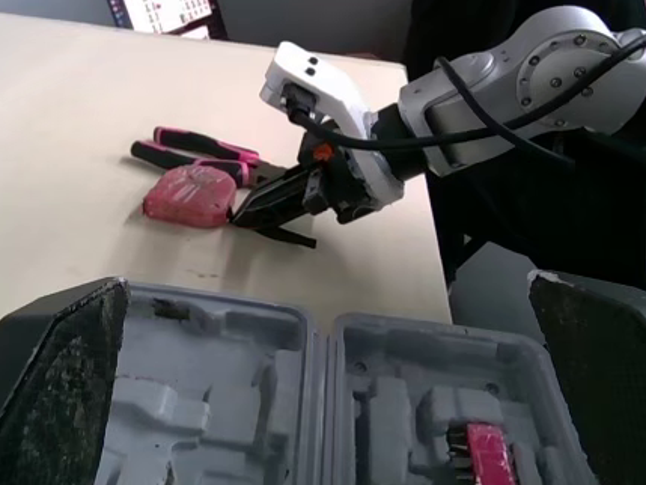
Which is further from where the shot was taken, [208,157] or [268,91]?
[208,157]

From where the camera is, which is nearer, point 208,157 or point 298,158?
point 298,158

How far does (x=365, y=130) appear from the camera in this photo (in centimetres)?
35.1

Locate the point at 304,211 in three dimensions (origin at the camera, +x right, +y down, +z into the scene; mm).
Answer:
(-12, -20, 391)

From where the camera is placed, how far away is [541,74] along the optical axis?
0.309 meters

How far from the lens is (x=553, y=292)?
0.331 ft

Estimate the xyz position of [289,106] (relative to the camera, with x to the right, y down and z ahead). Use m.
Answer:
(-0.019, -0.078, 0.339)

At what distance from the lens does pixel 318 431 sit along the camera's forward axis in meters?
0.256

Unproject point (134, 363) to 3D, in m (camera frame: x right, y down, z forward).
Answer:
(-0.093, 0.060, 0.285)

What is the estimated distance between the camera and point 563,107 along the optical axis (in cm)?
31.7

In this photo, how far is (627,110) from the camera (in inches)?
12.38

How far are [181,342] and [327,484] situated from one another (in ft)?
0.350

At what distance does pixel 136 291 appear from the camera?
1.030 feet

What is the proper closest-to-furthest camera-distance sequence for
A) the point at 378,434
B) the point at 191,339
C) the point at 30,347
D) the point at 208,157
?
the point at 30,347 < the point at 378,434 < the point at 191,339 < the point at 208,157

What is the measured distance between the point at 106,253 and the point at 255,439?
0.166 metres

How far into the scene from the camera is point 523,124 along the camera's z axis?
0.319 m

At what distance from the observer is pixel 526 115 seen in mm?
316

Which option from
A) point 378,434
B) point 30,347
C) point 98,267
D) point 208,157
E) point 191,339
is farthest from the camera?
point 208,157

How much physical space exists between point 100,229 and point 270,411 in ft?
0.614

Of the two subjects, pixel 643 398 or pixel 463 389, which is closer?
pixel 643 398

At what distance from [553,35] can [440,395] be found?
0.614 ft

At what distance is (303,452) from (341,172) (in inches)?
6.84
